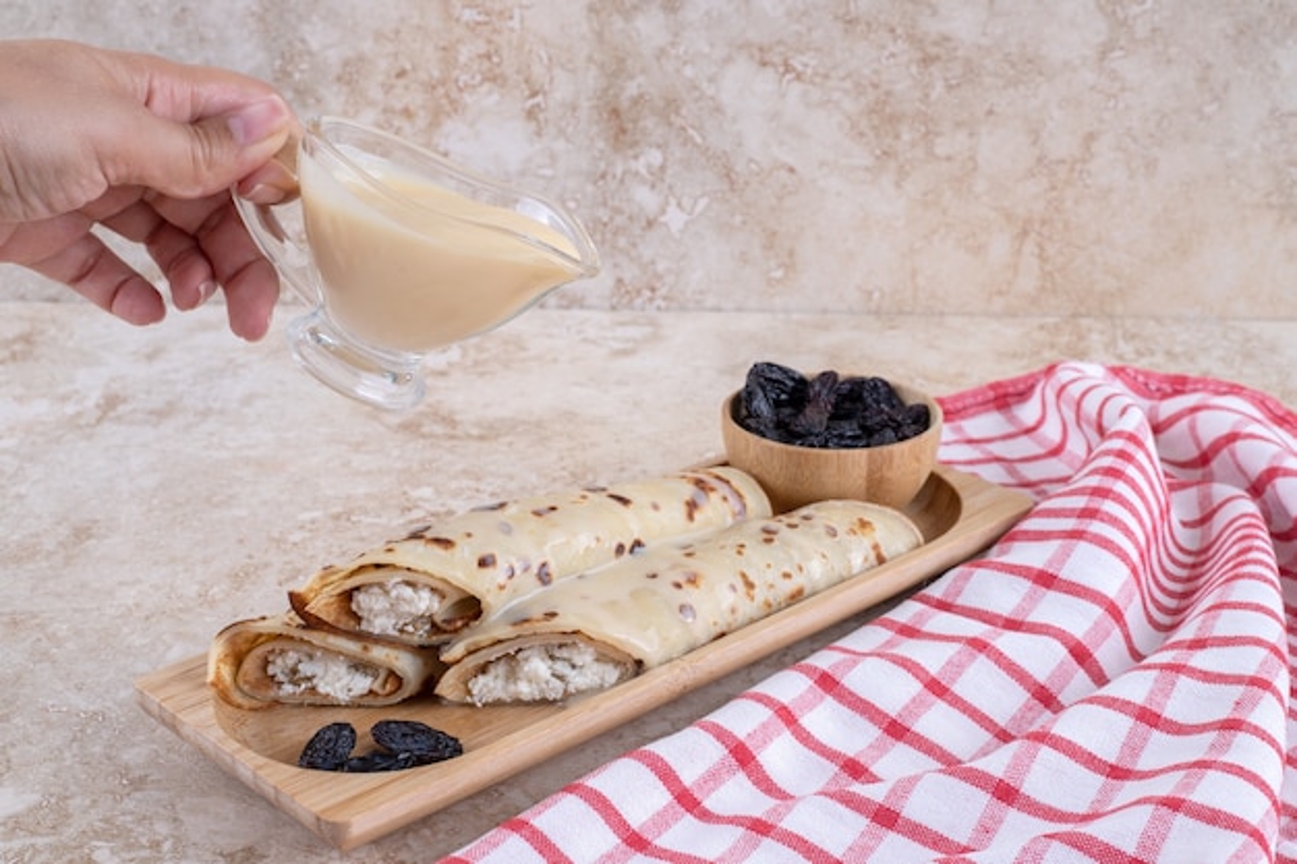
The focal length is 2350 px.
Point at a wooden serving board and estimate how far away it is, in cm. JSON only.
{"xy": [539, 728], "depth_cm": 66.8}
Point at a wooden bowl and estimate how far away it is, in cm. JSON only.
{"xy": [836, 465], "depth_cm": 81.9}
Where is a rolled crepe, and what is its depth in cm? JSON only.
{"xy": [668, 601], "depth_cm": 71.9}
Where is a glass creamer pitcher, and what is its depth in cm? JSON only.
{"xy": [405, 255], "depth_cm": 67.1}
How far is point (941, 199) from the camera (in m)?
1.139
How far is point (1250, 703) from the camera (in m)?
0.674
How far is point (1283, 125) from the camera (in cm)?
111.4
